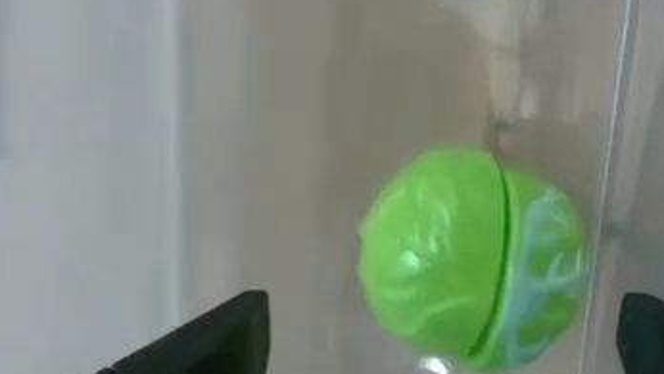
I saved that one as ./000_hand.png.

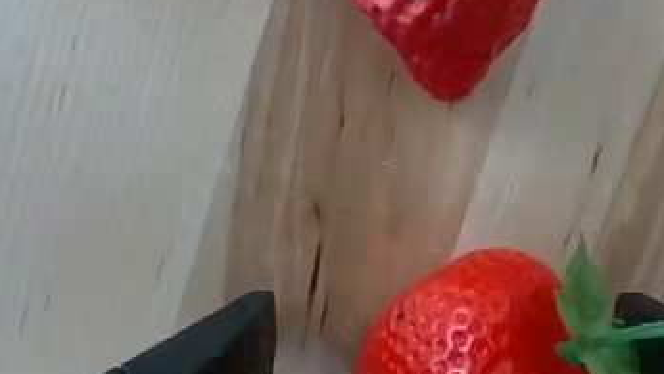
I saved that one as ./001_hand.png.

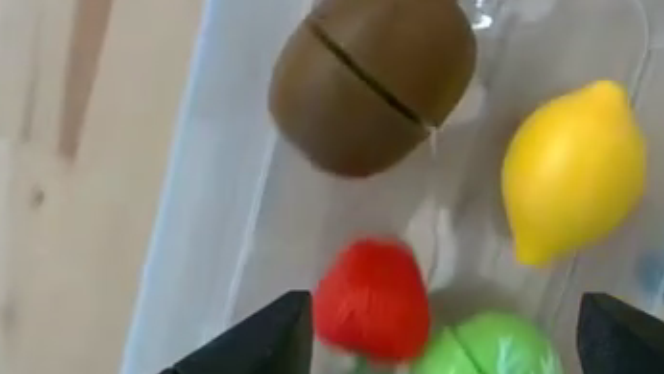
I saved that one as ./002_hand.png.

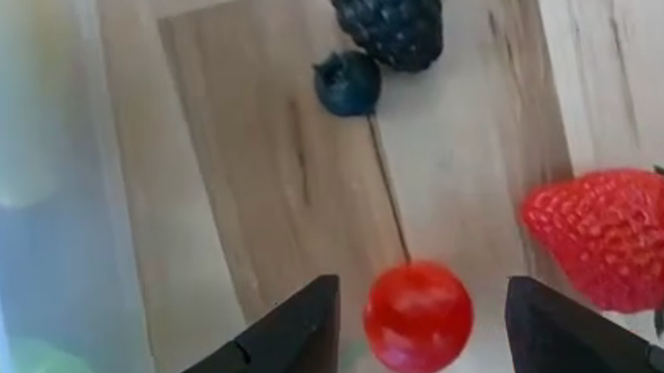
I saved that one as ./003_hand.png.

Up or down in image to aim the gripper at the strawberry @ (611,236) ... Up
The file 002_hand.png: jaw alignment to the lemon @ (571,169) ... Right: 39 mm and up: 6 mm
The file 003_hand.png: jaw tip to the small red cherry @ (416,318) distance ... 5 mm
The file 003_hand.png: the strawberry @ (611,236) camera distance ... 106 mm
